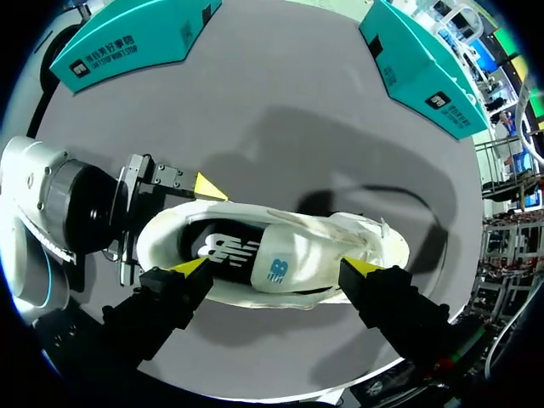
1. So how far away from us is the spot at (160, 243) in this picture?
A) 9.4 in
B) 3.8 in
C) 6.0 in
B) 3.8 in
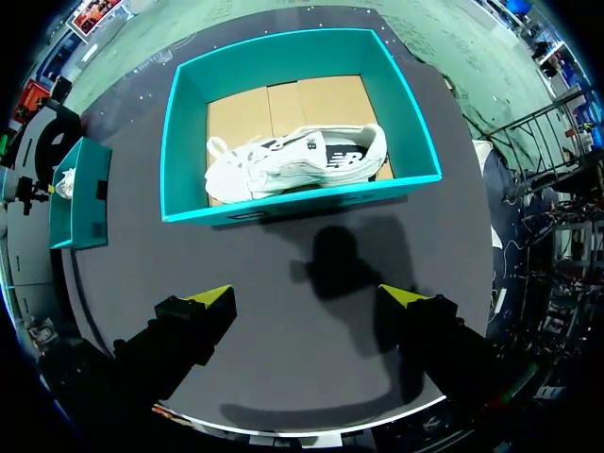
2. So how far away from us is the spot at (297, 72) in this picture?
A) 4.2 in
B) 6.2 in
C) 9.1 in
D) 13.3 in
D) 13.3 in
